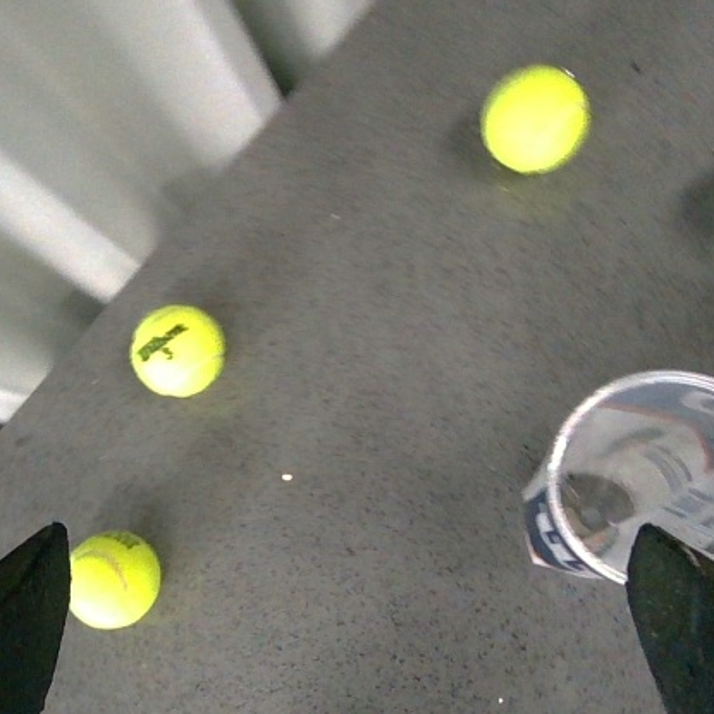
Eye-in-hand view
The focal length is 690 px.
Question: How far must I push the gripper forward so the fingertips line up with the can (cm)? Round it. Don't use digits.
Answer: Fifteen centimetres.

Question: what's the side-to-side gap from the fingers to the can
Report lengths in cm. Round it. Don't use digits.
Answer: Sixteen centimetres to the right.

